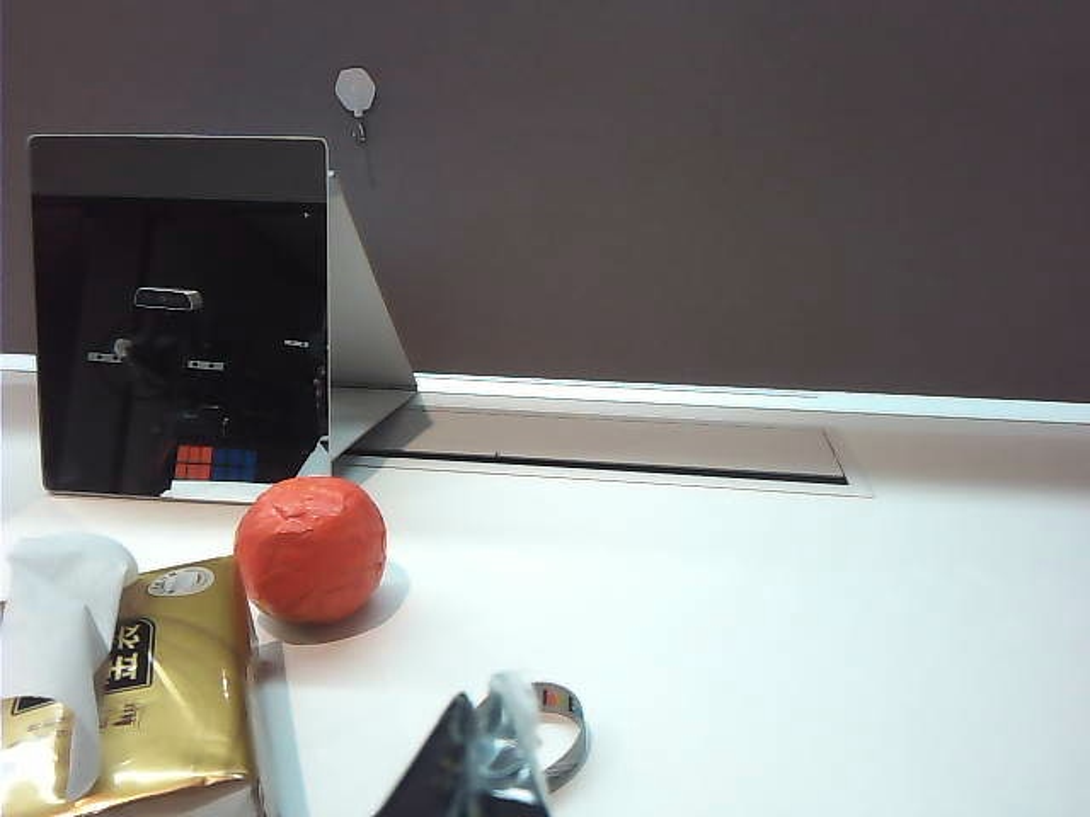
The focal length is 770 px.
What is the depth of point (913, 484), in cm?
54.2
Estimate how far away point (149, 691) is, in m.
0.261
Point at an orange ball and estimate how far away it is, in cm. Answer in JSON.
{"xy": [312, 535], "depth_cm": 36.0}
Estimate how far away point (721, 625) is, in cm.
39.5
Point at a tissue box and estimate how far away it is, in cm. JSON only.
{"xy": [176, 673], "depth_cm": 27.1}
